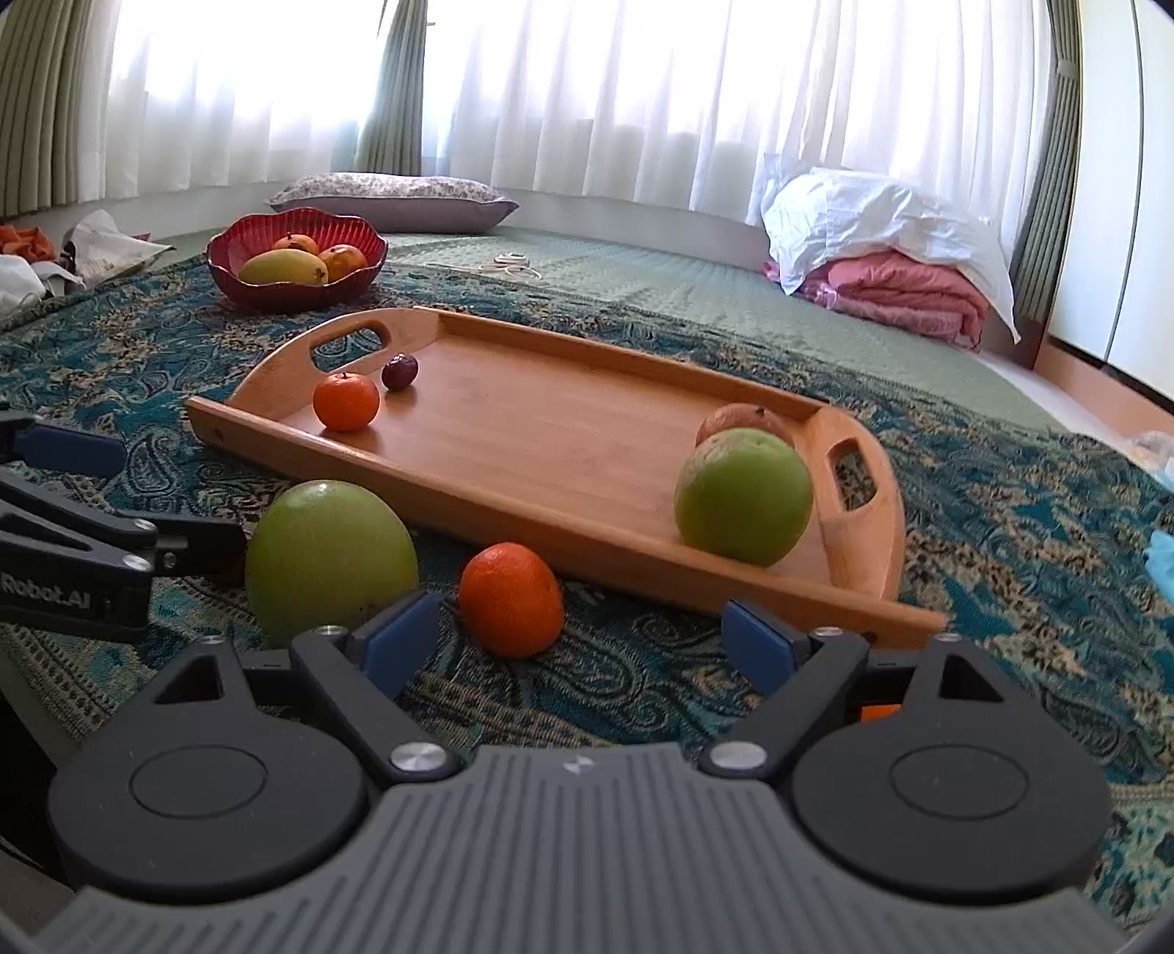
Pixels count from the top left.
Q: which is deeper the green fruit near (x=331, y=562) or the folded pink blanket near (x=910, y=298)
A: That's the folded pink blanket.
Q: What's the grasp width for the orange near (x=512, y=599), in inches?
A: It measures about 1.3 in.
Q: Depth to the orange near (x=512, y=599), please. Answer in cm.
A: 16.3 cm.
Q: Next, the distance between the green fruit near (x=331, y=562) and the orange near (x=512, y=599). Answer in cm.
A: Best guess: 5.6 cm.
